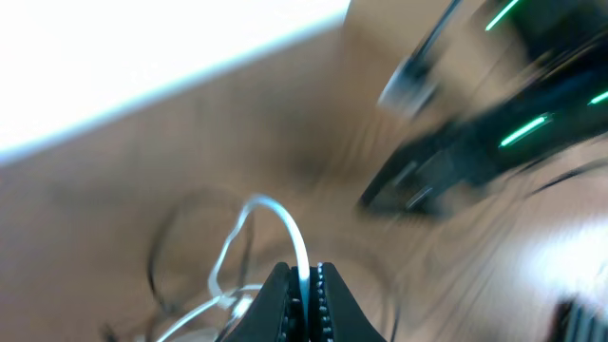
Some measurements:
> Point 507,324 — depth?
17.3 inches
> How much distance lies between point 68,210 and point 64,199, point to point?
0.8 inches
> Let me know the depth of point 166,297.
14.4 inches
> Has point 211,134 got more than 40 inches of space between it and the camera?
no
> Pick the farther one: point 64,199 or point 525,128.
point 64,199
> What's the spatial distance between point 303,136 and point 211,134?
6.3 inches
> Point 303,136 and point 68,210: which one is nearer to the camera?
point 68,210
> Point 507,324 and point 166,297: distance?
18.4 inches
